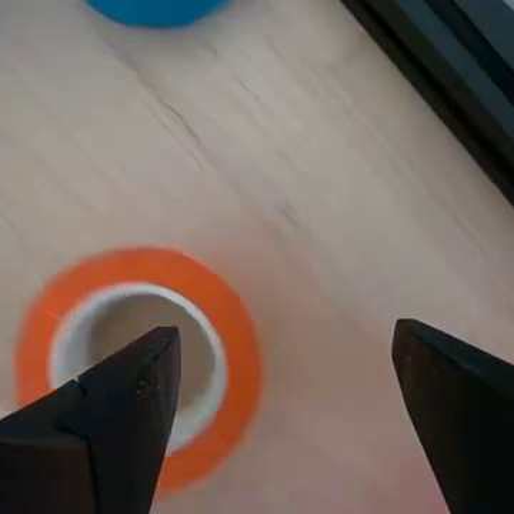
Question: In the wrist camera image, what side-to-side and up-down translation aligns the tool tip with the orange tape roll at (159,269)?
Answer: The offset is 3.4cm left and 0.5cm up.

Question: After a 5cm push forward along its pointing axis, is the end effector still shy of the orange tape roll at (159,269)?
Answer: no

